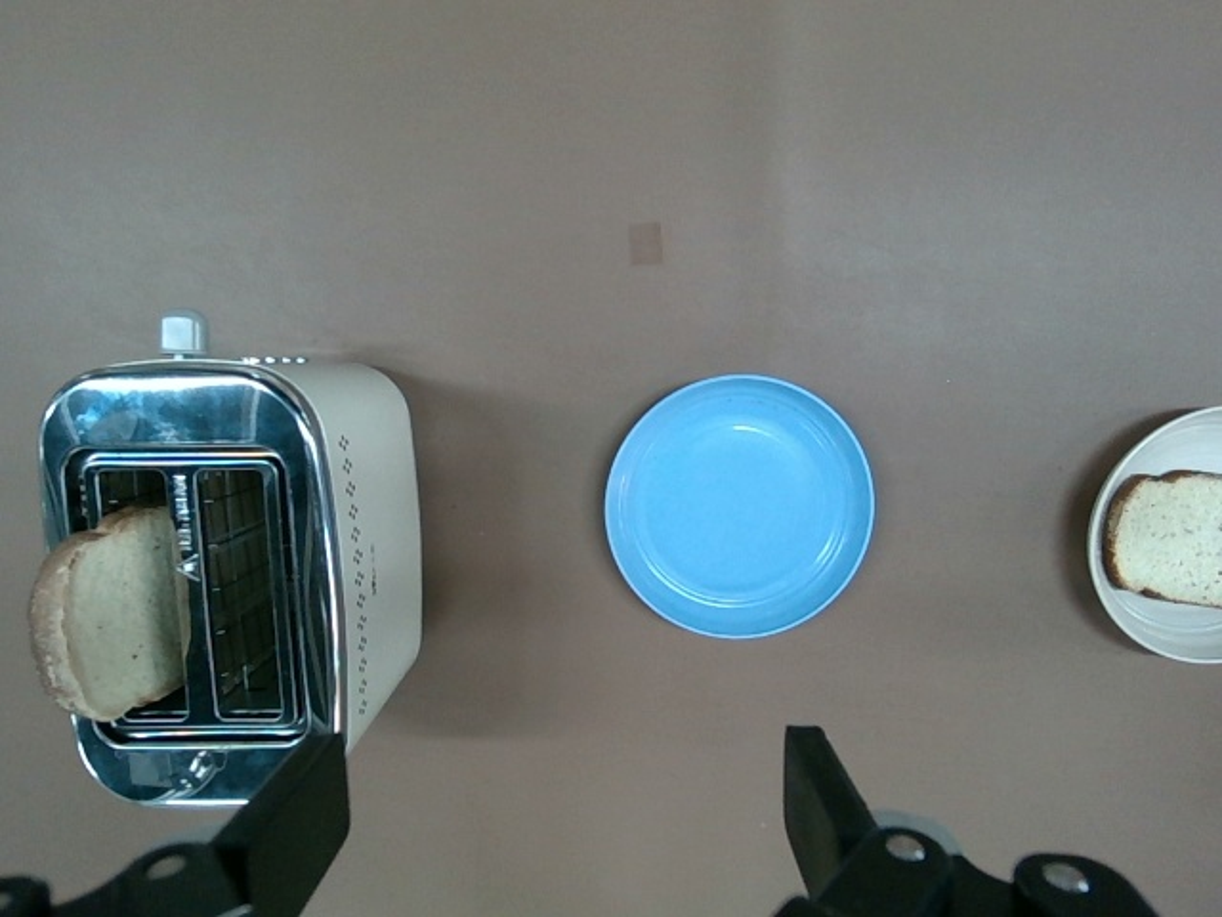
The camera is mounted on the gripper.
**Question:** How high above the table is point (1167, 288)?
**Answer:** Its height is 0.0cm.

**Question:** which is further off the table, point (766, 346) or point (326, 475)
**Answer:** Point (326, 475) is higher.

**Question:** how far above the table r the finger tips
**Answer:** I'd estimate 40.4cm.

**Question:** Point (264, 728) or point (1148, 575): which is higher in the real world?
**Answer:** Point (264, 728) is higher.

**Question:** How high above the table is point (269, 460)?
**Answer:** Its height is 18.1cm.

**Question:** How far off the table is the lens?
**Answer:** The camera is at 55.8cm.

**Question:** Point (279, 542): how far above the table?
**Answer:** Its height is 17.9cm.

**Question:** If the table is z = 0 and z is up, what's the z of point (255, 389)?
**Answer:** It's 18.2cm up.

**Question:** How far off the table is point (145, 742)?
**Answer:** It's 18.2cm up.

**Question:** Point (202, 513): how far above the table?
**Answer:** Its height is 17.5cm.

